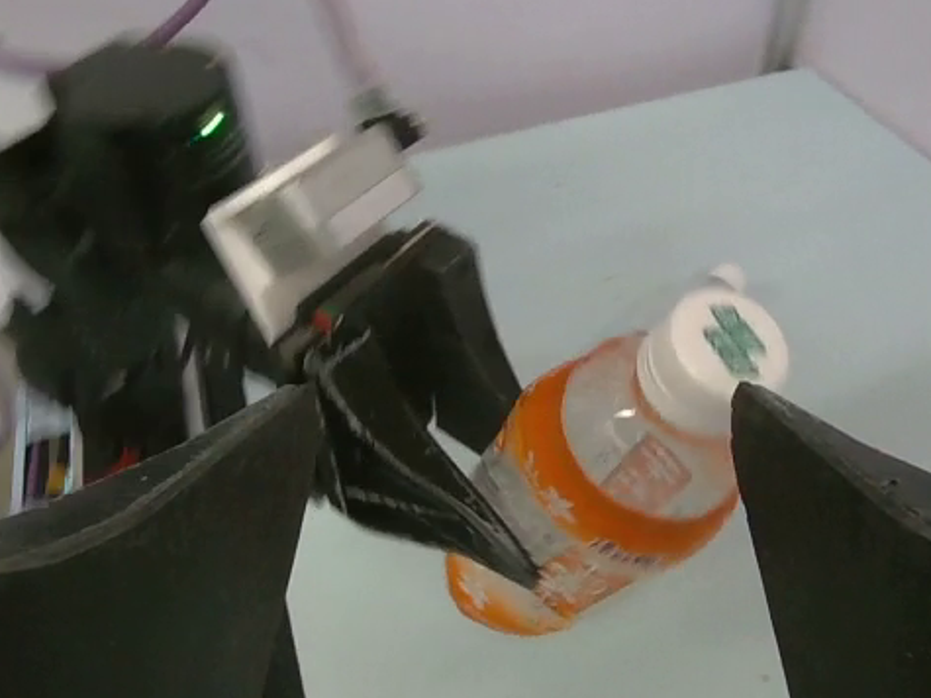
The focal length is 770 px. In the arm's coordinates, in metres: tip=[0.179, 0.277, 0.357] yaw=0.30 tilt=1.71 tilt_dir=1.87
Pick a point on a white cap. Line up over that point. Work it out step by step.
White cap: at (718, 344)
Going straight down, the gripper lands: below the picture
Gap right in the picture ≈ 0.043 m
Gap up in the picture ≈ 0.022 m
Picture right, in the arm's axes = (cos(yaw), sin(yaw)) = (cos(0.30), sin(0.30)) = (0.955, 0.296)
Picture up, in the arm's axes = (-sin(yaw), cos(yaw)) = (-0.296, 0.955)
Move = gap right * picture right + gap up * picture up = 0.043 * (0.955, 0.296) + 0.022 * (-0.296, 0.955) = (0.035, 0.034) m
Goal = tip + move = (0.179, 0.277) + (0.035, 0.034) = (0.214, 0.311) m
Length of the move = sqrt(0.035^2 + 0.034^2) = 0.049 m
Lined up before the move (within 0.02 m)? 0.049 >= 0.02, so no
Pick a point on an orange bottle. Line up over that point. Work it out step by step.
Orange bottle: at (604, 471)
Going straight down, the gripper lands: below the picture
Gap right in the picture ≈ 0.020 m
Gap up in the picture ≈ 0.019 m
Picture right, in the arm's axes = (cos(yaw), sin(yaw)) = (cos(0.30), sin(0.30)) = (0.955, 0.296)
Picture up, in the arm's axes = (-sin(yaw), cos(yaw)) = (-0.296, 0.955)
Move = gap right * picture right + gap up * picture up = 0.020 * (0.955, 0.296) + 0.019 * (-0.296, 0.955) = (0.013, 0.024) m
Goal = tip + move = (0.179, 0.277) + (0.013, 0.024) = (0.192, 0.301) m
Length of the move = sqrt(0.013^2 + 0.024^2) = 0.027 m
Lined up before the move (within 0.02 m)? 0.027 >= 0.02, so no
